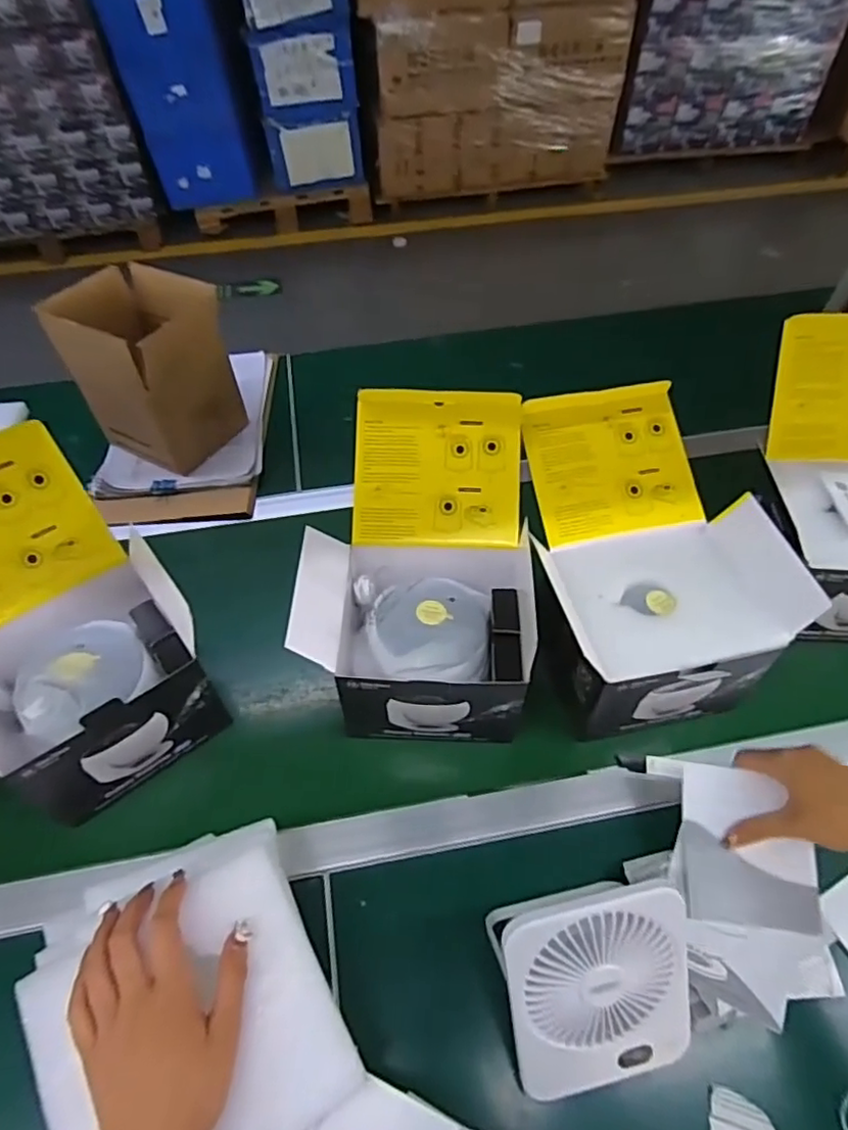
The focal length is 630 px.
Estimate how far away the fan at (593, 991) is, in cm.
46.6
